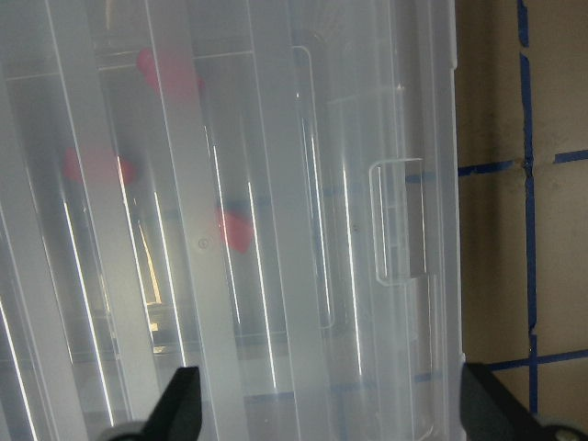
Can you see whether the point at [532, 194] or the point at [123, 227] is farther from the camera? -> the point at [532, 194]
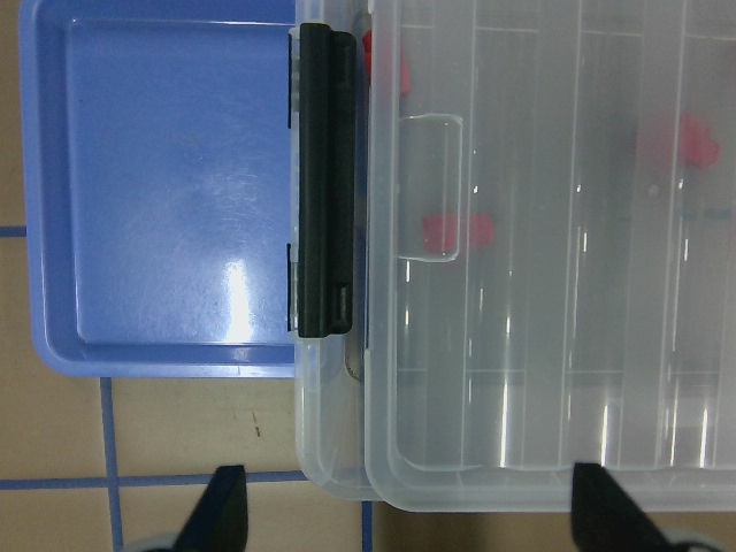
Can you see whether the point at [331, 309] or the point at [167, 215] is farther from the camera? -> the point at [167, 215]
